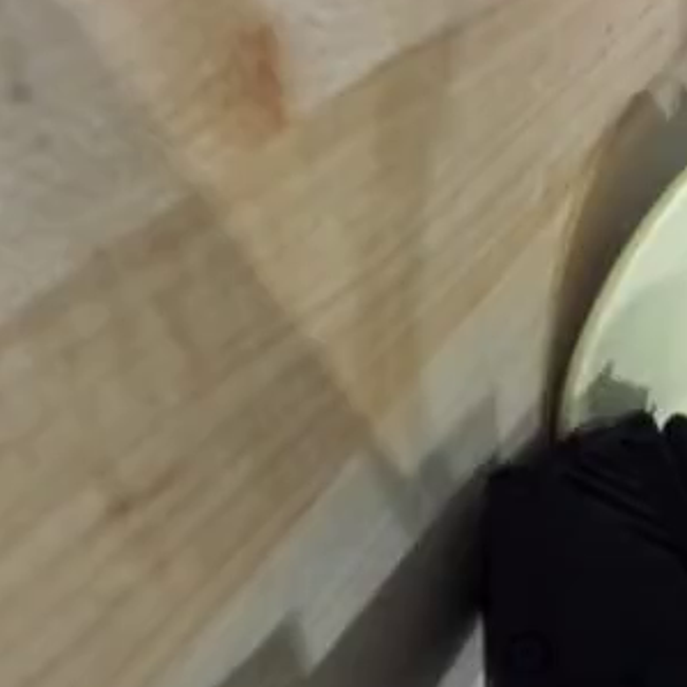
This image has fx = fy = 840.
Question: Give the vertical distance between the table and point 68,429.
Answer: 0.0 inches.

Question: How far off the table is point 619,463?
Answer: 1.0 inches.

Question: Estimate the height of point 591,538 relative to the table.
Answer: 1.2 inches.

